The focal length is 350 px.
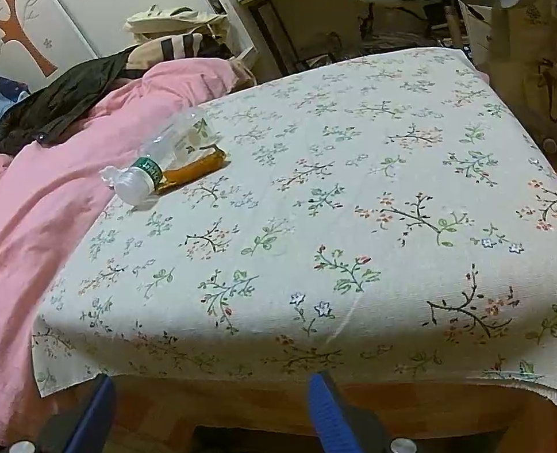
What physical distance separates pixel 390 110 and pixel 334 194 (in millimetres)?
157

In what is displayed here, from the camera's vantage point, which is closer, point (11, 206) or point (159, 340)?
point (159, 340)

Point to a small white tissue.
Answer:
(112, 175)

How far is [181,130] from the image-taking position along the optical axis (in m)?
0.42

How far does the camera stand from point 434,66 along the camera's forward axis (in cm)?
42.2

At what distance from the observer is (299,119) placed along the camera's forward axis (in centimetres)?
42.1

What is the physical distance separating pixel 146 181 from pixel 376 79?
32.9 cm

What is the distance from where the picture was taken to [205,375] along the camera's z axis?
0.837ft

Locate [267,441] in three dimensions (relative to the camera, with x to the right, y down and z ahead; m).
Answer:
(-0.007, 0.324, 0.467)

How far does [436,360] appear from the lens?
185 mm

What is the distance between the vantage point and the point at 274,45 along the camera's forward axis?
54.49 inches

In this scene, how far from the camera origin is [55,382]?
0.29 metres

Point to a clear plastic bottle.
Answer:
(155, 165)

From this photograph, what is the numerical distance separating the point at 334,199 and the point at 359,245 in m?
0.06

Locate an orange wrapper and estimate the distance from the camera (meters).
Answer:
(198,168), 0.387 meters

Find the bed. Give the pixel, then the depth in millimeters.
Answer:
[356,228], 234 millimeters

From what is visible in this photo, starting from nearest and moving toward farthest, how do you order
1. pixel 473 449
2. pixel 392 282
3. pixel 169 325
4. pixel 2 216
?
1. pixel 392 282
2. pixel 169 325
3. pixel 473 449
4. pixel 2 216

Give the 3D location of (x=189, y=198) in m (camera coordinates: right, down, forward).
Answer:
(-0.091, -0.031, 0.360)

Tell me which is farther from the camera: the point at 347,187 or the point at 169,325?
the point at 347,187

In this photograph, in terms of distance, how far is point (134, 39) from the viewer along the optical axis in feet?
4.09

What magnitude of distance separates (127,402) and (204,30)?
1157 mm
